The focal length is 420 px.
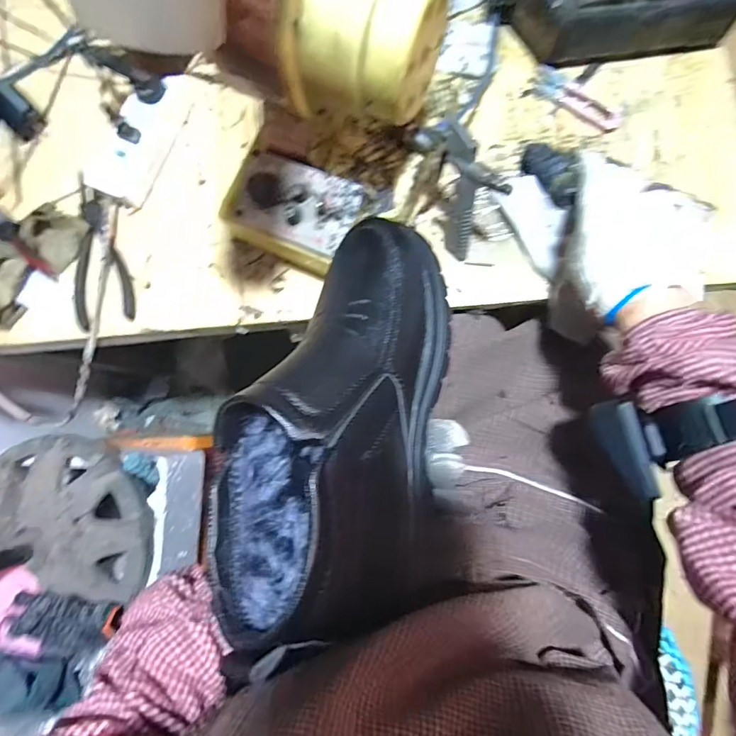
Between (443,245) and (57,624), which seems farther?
(57,624)

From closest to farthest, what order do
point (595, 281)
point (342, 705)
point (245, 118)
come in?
1. point (342, 705)
2. point (595, 281)
3. point (245, 118)

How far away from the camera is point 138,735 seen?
245 millimetres

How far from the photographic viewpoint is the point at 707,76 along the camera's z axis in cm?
42.6

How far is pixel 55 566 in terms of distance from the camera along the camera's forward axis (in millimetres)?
563

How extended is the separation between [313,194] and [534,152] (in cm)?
22.3

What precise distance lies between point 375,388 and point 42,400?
764 millimetres

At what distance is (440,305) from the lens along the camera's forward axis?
307 millimetres

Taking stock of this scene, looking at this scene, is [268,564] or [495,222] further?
[495,222]

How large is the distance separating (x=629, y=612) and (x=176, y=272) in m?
0.547

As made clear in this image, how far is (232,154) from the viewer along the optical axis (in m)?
0.488

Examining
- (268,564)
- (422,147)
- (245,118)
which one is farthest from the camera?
(245,118)

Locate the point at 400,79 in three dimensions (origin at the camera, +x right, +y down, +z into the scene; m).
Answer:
(0.021, -0.190, 0.280)

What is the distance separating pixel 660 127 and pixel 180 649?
0.622 meters

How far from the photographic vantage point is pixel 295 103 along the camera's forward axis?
0.312 meters

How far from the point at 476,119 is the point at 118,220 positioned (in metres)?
0.413

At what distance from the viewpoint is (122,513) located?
576mm

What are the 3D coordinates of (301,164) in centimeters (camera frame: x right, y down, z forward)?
(-5.9, -18.2, 38.0)

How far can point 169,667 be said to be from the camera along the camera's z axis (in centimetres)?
27.9

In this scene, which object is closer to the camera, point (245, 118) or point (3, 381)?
point (245, 118)

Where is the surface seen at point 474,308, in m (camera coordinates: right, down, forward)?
(0.108, -0.061, 0.429)

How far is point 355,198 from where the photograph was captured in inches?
14.68

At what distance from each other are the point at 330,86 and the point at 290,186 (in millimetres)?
100
